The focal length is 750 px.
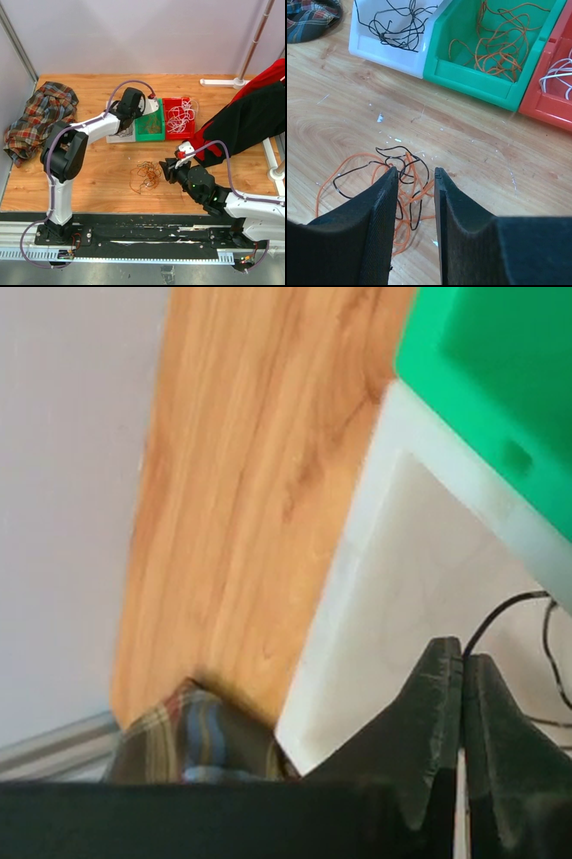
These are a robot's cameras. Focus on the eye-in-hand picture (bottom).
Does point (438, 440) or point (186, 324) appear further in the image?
point (186, 324)

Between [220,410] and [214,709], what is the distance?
0.161m

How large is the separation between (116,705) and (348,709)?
456 mm

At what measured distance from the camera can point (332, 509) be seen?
0.312m

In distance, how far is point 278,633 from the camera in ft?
1.235

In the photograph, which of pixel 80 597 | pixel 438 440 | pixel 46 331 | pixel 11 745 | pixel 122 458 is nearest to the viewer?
pixel 438 440

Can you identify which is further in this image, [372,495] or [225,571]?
[225,571]

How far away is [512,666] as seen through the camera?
0.218 m

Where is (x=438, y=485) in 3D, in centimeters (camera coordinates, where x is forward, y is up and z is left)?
(15.3, 1.8, -3.2)

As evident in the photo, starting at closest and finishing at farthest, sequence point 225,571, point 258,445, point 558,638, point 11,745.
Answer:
point 558,638, point 258,445, point 225,571, point 11,745

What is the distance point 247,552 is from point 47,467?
0.130m

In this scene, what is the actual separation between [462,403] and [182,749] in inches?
13.38

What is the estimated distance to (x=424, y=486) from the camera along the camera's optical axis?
0.152m

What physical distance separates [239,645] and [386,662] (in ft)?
0.741

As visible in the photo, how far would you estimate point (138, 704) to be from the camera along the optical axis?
1.912 ft

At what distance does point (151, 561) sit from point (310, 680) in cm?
30.8

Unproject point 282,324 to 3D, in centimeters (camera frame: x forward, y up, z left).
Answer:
(31.1, 10.1, 0.0)

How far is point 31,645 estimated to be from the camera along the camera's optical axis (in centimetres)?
54.8

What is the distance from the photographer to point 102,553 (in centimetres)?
51.3

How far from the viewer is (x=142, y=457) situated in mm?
466

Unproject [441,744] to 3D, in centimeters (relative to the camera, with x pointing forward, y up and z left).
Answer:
(9.3, -2.2, -2.0)

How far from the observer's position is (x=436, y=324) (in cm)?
12.7

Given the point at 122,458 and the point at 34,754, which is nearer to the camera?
the point at 122,458
